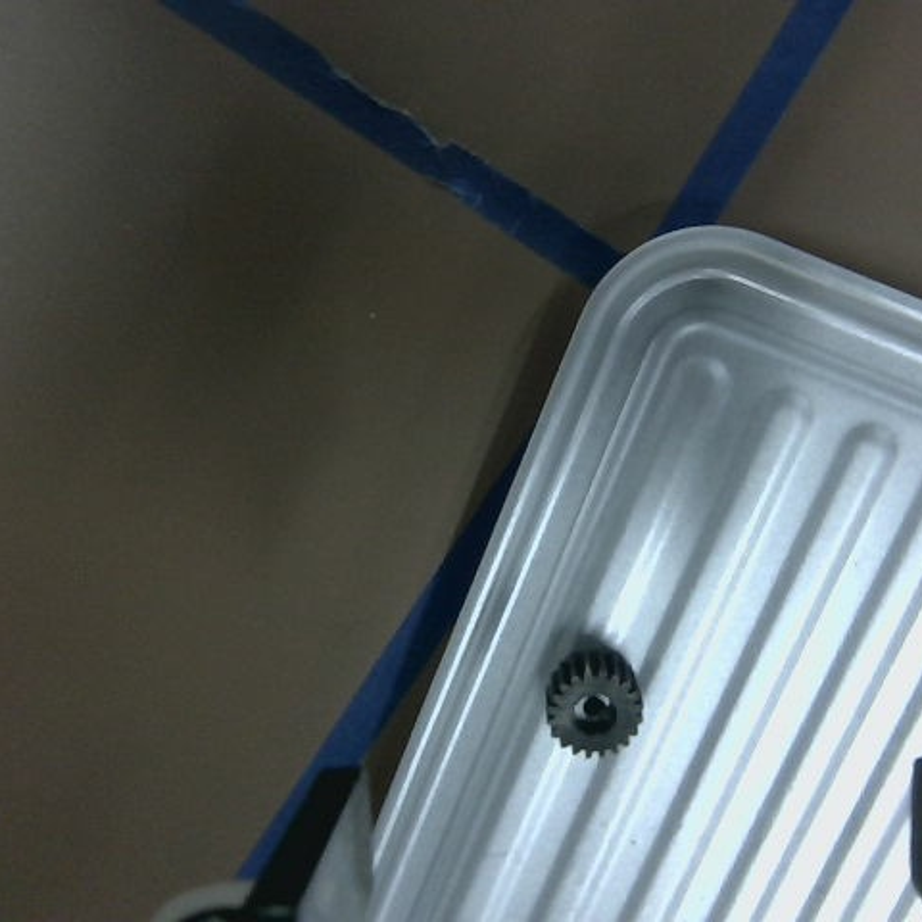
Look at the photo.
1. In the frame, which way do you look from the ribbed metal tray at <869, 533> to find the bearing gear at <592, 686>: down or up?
down
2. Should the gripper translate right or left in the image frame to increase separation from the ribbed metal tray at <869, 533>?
left
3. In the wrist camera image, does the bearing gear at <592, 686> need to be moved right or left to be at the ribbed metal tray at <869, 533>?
right
